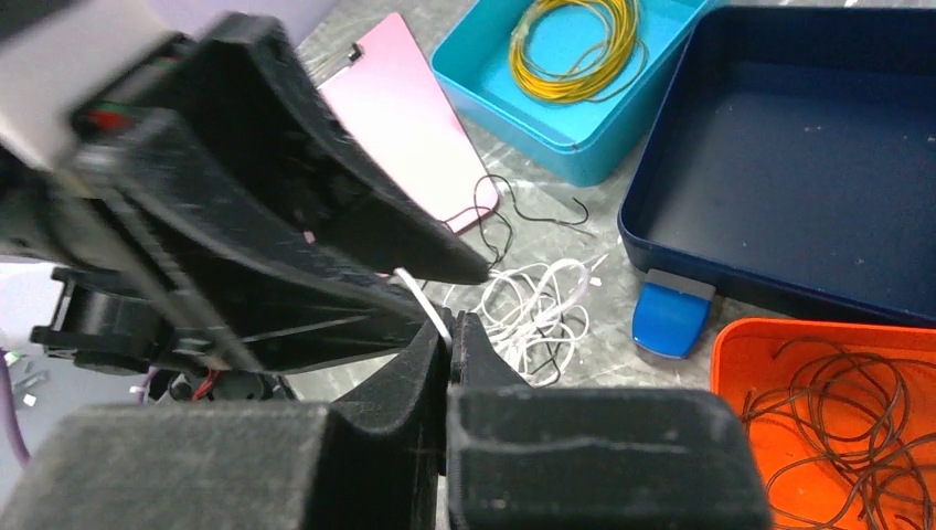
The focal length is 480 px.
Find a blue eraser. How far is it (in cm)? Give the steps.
Location: (673, 303)
Edge pixels: (657, 354), (682, 277)
Apparent size = √((682 − 657)² + (354 − 277)²) = 81 px
True size ≈ 5.2 cm
Distance from the camera = focal length × true size / apparent size = 480 × 5.2 / 81 = 30.8 cm
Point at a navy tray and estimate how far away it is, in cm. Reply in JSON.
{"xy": [778, 207], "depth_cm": 32.1}
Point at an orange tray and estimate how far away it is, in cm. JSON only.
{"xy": [810, 490], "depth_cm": 26.4}
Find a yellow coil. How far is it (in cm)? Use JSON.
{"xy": [570, 87], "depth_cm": 40.9}
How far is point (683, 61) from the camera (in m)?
0.33
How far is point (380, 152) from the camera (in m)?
0.49
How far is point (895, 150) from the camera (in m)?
0.30
